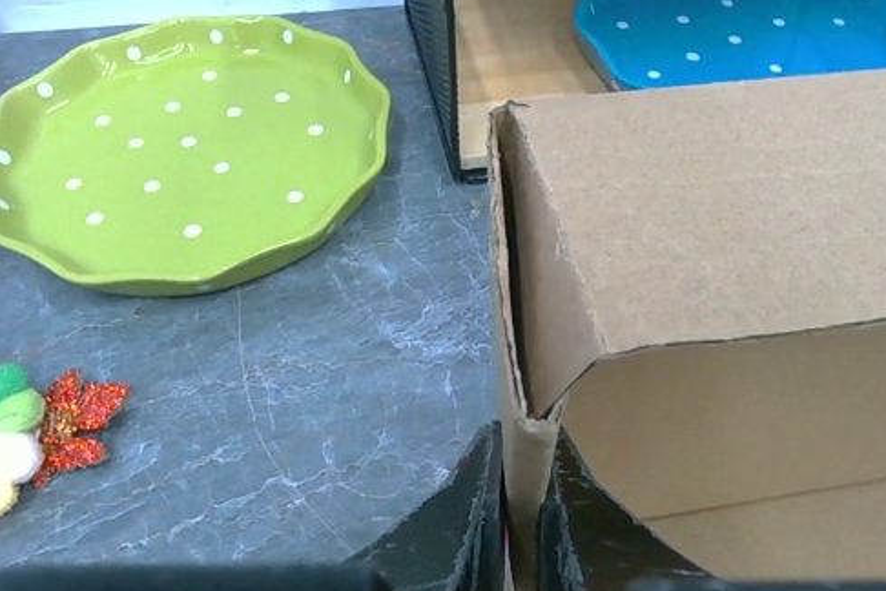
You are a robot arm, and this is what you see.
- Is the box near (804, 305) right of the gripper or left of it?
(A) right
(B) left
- A
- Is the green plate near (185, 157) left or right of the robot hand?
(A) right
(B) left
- B
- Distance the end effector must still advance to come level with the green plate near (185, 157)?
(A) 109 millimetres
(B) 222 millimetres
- B
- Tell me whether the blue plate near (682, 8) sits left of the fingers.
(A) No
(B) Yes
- A
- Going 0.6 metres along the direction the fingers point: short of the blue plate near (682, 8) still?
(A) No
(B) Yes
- A
